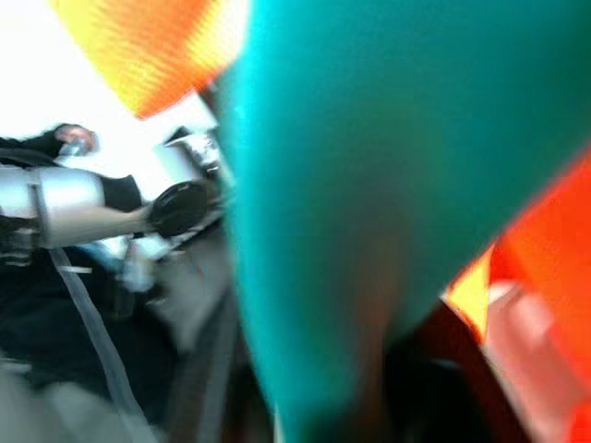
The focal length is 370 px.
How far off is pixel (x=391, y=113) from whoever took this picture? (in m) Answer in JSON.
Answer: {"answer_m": 0.054}
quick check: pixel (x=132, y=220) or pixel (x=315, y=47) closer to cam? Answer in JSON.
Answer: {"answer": "pixel (x=315, y=47)"}
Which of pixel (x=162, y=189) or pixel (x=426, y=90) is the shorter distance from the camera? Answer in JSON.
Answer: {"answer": "pixel (x=426, y=90)"}
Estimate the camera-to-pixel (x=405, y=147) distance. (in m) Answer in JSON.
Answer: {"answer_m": 0.056}
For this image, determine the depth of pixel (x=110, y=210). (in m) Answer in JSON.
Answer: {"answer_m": 0.312}
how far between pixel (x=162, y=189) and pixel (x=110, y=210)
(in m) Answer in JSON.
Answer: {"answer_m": 0.054}
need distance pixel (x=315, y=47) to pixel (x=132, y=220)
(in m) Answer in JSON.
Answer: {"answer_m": 0.315}
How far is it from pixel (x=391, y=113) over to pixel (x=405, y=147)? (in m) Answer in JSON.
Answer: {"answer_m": 0.006}
